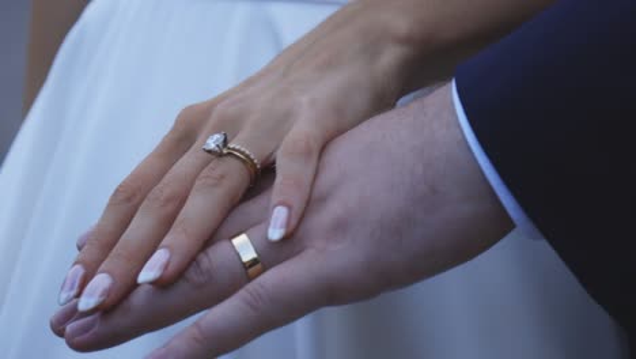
> does the stacked gold ring at pixel (235, 151) sit closer to the lens than the white dress shirt cuff at pixel (493, 174) does
nope
> Between the stacked gold ring at pixel (235, 151) and the white dress shirt cuff at pixel (493, 174), how far is it, in centimeters? Just the number.
12.4
> Depth-wise, which is further back, point (430, 195) or point (510, 246)?
point (510, 246)
> Can you tell how far point (116, 128) is from the camera, in centimeters? Just the number.
47.0
> Range to point (306, 245), in centimeters? Just the number.
35.7
